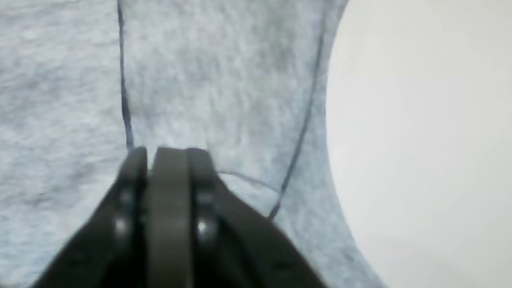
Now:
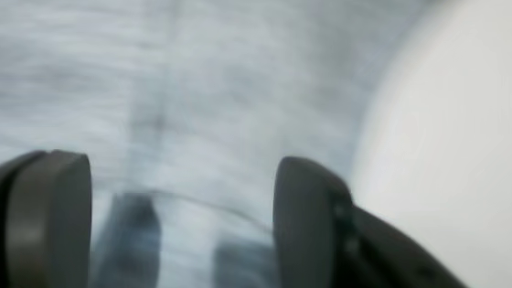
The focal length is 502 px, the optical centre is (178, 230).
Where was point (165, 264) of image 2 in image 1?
hidden
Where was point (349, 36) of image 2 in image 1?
[278, 7]
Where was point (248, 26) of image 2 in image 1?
[189, 15]
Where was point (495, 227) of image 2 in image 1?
[450, 147]
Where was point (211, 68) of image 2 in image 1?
[163, 54]
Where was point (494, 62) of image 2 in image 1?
[408, 6]
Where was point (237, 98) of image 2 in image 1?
[191, 75]
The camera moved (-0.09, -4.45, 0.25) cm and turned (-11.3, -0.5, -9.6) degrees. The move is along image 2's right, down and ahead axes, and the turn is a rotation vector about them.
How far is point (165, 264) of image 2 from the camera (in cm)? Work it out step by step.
Same point in image 1: hidden, so can't triangulate
Depth by eye ≈ 17.1 cm
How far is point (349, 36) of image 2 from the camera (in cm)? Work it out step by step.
Same point in image 1: (278, 7)
Lens distortion: small
Without the rotation = (278, 7) rotated by (11.3, 0.5, 9.6) degrees = (343, -101)
Parallax in y = -101 - 36 = -137 px
Pixels from centre = -101 - 230 = -331 px
Depth = (focal length * move down - pixels from centre * move ahead) / parallax = (502 * (-4.45) - (-331) * 0.25) / (-137) = (-2233.9 - (-82.75)) / (-137) = -2151.15 / (-137) = 15.7 cm
